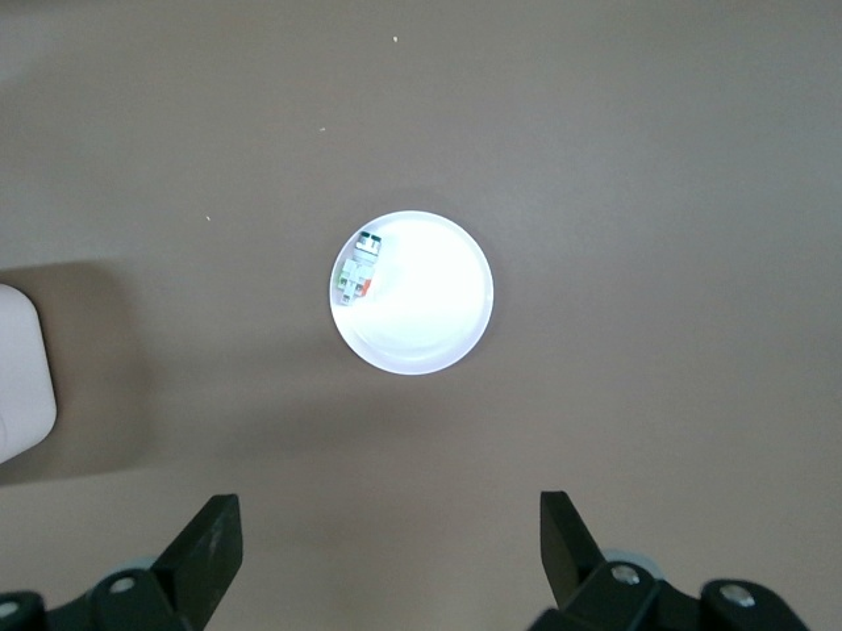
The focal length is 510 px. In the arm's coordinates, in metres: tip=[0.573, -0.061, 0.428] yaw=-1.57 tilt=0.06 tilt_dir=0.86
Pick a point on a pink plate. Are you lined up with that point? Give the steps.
Pink plate: at (428, 316)
Going straight down, the gripper lands at: (426, 339)
Gap right in the image: about 0.002 m
Gap up in the image: about 0.027 m
Image right, in the arm's axes = (cos(yaw), sin(yaw)) = (cos(-1.57), sin(-1.57)) = (0.001, -1.000)
Image up, in the arm's axes = (-sin(yaw), cos(yaw)) = (1.000, 0.001)
Move = gap right * image right + gap up * image up = 0.002 * (0.001, -1.000) + 0.027 * (1.000, 0.001) = (0.027, -0.002) m
Goal = tip + move = (0.573, -0.061) + (0.027, -0.002) = (0.600, -0.063) m
Distance to move = sqrt(0.027^2 + (-0.002)^2) = 0.027 m
Lined up (within 0.02 m)? 0.027 >= 0.02, so no
